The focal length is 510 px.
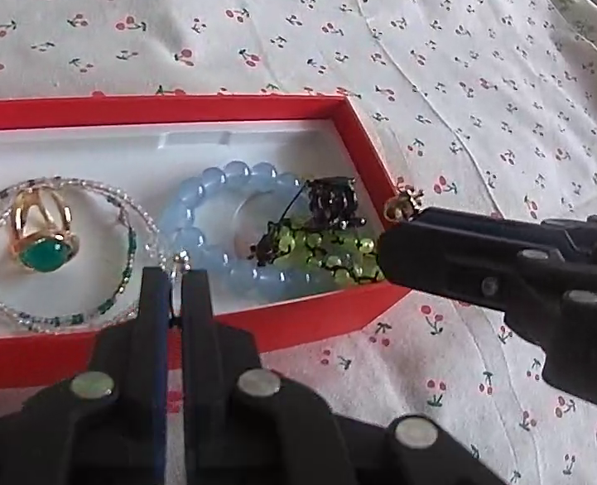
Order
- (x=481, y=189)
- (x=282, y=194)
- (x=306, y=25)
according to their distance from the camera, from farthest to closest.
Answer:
(x=306, y=25) → (x=481, y=189) → (x=282, y=194)

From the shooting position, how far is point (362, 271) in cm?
18.9

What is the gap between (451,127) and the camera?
1.105ft

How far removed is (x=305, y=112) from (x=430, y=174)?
0.112 meters

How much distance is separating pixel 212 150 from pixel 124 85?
0.252 ft

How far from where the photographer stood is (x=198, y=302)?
0.348 feet

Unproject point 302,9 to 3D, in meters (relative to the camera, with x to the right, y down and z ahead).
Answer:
(0.009, -0.172, 0.354)

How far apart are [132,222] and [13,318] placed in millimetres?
55

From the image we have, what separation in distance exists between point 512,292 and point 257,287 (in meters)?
0.091

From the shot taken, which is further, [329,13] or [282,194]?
[329,13]

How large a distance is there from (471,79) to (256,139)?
260mm

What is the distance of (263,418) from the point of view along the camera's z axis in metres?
0.077

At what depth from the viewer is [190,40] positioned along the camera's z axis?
0.282 metres

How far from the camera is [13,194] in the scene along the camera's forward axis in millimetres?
161

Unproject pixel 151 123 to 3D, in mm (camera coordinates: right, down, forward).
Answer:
(-58, -47, 193)

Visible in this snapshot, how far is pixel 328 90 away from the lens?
0.310 meters

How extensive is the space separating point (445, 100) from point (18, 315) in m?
0.323

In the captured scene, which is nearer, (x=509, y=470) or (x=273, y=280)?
(x=273, y=280)

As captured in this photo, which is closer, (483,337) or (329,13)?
(483,337)

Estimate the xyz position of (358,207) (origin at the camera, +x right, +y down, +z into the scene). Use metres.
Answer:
(0.026, -0.014, 0.215)

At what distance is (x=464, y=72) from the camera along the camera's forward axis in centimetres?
39.7

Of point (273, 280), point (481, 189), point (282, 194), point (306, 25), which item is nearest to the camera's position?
point (273, 280)

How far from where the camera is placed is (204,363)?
88 mm
